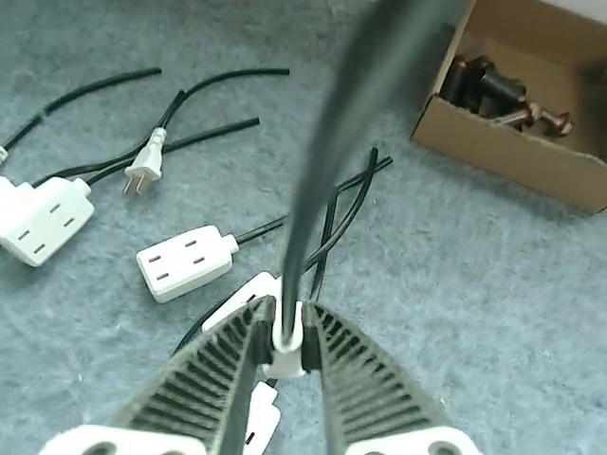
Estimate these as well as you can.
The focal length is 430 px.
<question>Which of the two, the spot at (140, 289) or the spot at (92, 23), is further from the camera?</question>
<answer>the spot at (92, 23)</answer>
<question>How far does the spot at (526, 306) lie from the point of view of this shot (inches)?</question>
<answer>11.1 inches</answer>
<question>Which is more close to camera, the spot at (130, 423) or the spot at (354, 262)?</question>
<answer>the spot at (130, 423)</answer>
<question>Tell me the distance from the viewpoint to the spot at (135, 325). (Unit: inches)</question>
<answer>9.8 inches</answer>
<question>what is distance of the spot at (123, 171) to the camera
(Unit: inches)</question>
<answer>11.5 inches</answer>
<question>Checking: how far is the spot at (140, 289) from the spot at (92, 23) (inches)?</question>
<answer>9.3 inches</answer>
